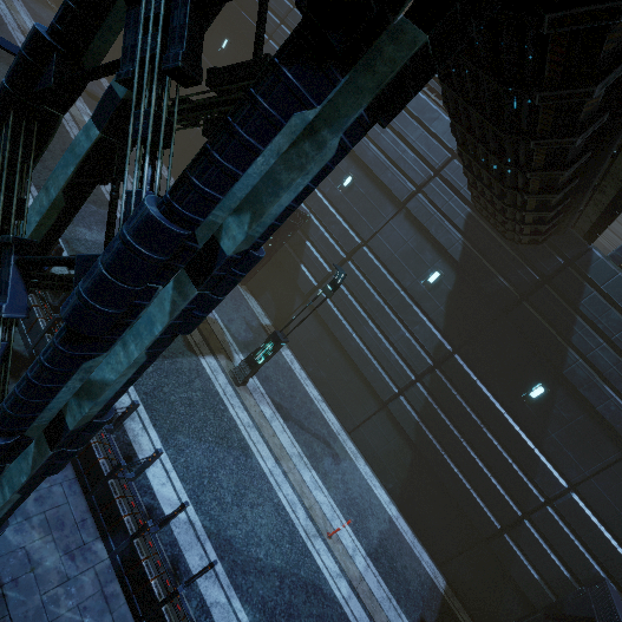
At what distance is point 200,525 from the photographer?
29.6 ft

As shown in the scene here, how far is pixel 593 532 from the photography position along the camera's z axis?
1212 cm

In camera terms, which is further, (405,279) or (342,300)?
(342,300)

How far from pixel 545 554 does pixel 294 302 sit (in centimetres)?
1377

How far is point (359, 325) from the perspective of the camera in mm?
16435

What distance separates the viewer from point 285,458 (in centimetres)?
1265

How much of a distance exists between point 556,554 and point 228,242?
627 inches

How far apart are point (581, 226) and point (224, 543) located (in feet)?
47.7

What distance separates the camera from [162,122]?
3167mm

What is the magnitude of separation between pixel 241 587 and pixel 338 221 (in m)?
13.7

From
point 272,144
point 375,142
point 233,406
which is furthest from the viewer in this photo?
point 375,142

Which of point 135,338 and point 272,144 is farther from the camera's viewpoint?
point 135,338

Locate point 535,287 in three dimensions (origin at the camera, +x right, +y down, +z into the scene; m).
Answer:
(8.40, -0.90, 13.61)

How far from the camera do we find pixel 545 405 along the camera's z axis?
13102 mm

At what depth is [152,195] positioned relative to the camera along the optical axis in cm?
310

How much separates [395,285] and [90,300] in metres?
13.7

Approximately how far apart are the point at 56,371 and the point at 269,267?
15681 mm

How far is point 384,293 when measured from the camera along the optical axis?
15960mm

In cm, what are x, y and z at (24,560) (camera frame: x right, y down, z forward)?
(-466, 405, 653)

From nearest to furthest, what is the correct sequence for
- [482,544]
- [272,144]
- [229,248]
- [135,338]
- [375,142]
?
[272,144]
[229,248]
[135,338]
[482,544]
[375,142]

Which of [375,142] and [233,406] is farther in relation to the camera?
[375,142]

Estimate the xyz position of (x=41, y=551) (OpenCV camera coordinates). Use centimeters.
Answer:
(-453, 406, 676)

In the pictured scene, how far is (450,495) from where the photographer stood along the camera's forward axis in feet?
47.6
